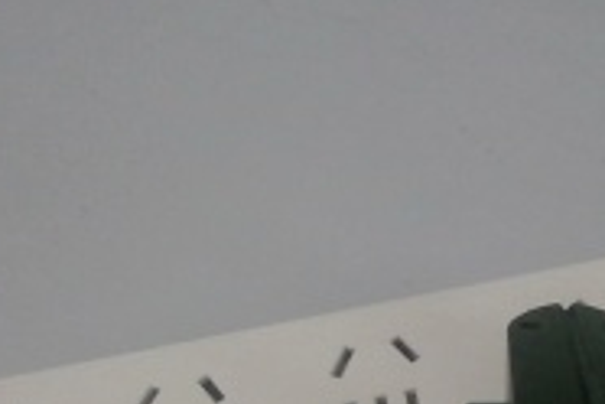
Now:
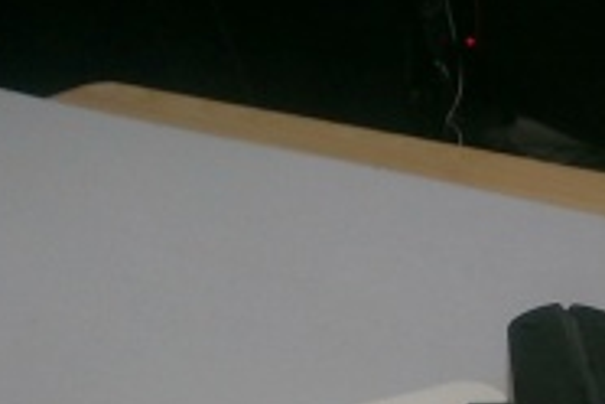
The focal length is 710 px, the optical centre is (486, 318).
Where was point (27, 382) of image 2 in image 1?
[94, 182]
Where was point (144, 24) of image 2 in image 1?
out of view
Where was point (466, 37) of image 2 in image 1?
out of view
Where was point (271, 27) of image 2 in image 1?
out of view
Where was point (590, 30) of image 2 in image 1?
out of view
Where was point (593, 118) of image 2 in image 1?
out of view
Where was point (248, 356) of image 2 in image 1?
[366, 163]
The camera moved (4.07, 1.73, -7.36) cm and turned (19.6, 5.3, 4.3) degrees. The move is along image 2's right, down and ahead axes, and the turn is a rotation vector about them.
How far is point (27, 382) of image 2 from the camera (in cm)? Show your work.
Match in image 1: (94, 182)
Lens distortion: small
Corrected for the turn = (94, 182) rotated by (-19.6, -5.3, -4.3) degrees = (3, 461)
Parallax in y = 461 − 382 = 79 px
Pixels from centre = 461 − 318 = 143 px
Depth = (focal length × move down − pixels from centre × move ahead) / parallax = (710 × 1.73 − 143 × (-7.36)) / 79 = (1228.3 − (-1052.48)) / 79 = 2280.78 / 79 = 28.9 cm
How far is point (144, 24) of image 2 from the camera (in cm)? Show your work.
Match in image 1: out of view, so can't triangulate
Depth by eye ≈ 145.6 cm
